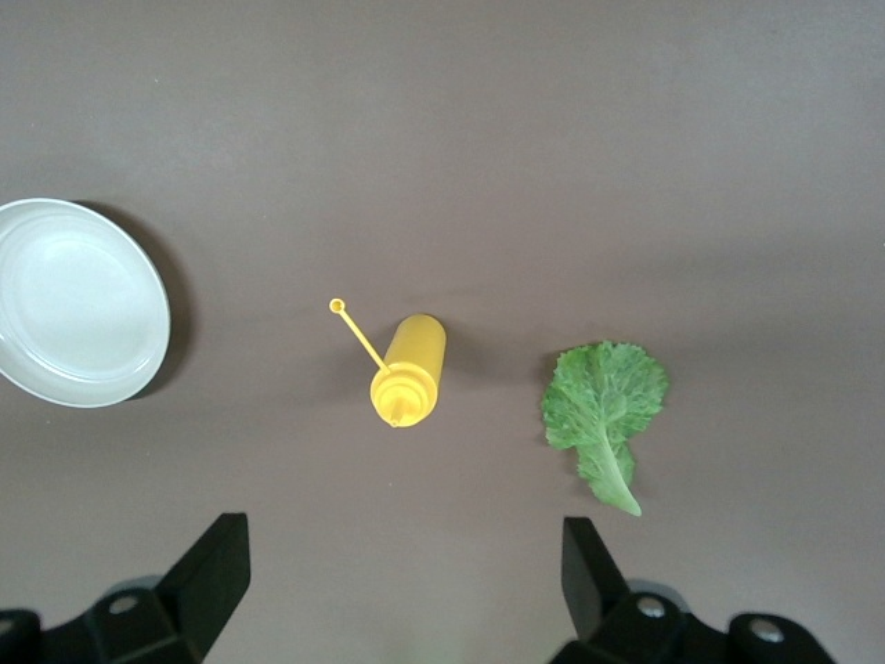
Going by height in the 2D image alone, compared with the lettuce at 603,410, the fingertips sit lower.
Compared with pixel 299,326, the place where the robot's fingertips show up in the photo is lower.
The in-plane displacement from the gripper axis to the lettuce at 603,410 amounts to 160 mm right and 49 mm down.
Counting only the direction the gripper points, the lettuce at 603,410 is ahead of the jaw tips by 326 mm.
